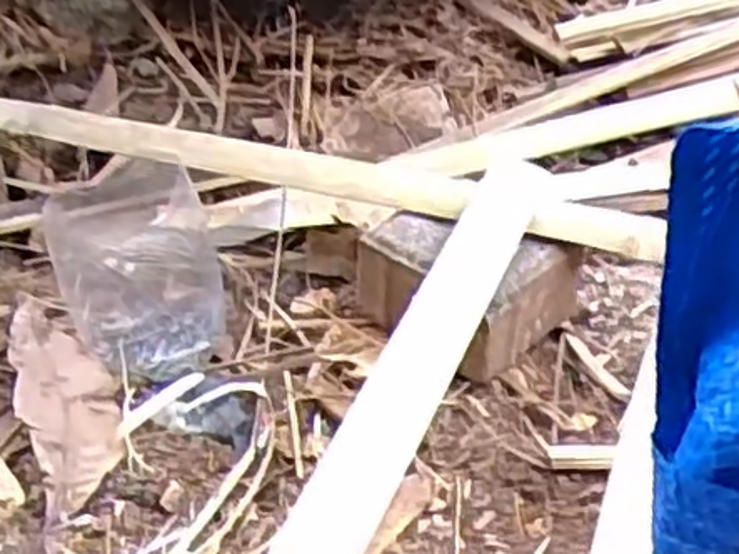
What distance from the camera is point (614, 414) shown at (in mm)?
575

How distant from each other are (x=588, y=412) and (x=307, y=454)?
6.10 inches

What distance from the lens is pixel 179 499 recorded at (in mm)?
525

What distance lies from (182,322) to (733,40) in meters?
0.458

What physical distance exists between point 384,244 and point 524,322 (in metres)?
0.090

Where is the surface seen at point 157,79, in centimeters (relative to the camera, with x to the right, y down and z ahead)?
(-16.3, -15.2, 80.6)

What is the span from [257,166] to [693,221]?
1.487 feet

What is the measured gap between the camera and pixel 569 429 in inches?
22.13

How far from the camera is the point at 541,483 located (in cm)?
53.2

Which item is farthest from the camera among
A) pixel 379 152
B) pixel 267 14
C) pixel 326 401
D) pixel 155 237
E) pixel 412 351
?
pixel 267 14

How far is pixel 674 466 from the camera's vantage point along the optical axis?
7.99 inches

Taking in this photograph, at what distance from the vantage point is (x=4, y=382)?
597 mm

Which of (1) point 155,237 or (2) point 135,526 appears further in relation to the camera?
(1) point 155,237

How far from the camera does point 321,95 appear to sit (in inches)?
30.74

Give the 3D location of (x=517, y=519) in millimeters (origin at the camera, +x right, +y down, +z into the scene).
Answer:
(73, 120, 517)

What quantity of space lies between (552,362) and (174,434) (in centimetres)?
21.8

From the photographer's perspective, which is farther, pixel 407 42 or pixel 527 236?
pixel 407 42

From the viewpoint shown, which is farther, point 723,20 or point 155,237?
point 723,20

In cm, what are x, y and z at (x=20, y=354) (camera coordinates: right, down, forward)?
(-19.8, 4.4, 59.5)

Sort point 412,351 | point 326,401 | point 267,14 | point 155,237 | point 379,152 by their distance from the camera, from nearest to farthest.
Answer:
1. point 412,351
2. point 326,401
3. point 155,237
4. point 379,152
5. point 267,14

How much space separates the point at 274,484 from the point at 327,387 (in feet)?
0.212

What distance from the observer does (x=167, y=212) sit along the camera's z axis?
68.3 centimetres

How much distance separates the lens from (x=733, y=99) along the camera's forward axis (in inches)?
29.89
